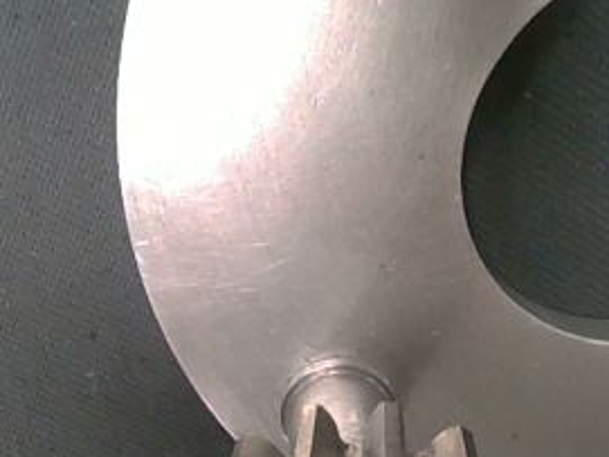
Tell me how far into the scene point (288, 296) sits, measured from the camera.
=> 12.2 centimeters
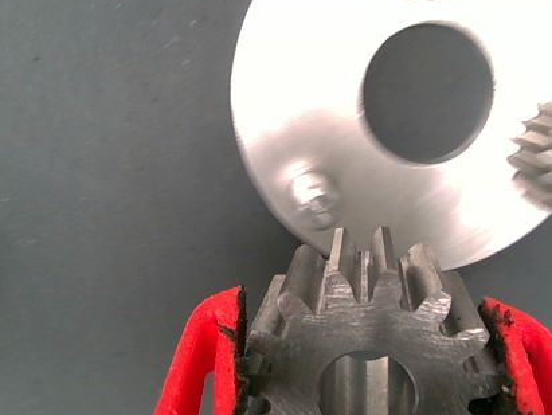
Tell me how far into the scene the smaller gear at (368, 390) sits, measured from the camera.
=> 9.1 centimeters
